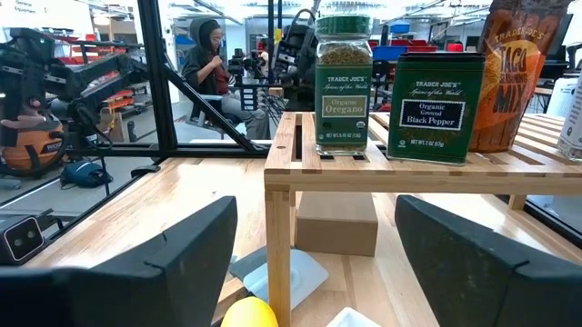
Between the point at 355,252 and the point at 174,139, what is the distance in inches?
22.64

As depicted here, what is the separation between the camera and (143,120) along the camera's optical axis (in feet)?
12.021

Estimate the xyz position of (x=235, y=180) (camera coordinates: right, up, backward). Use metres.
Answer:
(-0.113, -0.035, -0.620)

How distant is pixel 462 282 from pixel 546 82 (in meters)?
3.624

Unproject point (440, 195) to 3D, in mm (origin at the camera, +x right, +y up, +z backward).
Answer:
(279, -59, -543)

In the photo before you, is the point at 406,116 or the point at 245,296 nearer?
the point at 406,116

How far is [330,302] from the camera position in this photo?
313 mm

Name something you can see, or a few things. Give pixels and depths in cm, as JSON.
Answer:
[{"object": "packet", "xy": [514, 73], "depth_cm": 24.0}, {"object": "box", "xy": [436, 104], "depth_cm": 22.2}, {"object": "jar", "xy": [343, 83], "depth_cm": 22.4}]

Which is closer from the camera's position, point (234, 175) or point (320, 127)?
point (320, 127)

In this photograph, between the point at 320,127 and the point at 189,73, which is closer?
the point at 320,127

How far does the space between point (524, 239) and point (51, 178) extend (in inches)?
121.77

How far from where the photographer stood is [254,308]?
0.817 feet

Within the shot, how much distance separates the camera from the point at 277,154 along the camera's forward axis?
250 mm

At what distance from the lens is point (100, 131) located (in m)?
0.812

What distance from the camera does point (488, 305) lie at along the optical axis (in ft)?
0.212

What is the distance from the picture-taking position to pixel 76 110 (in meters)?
0.745

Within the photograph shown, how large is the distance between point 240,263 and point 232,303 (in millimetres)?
51

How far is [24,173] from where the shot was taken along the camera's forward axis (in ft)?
8.327
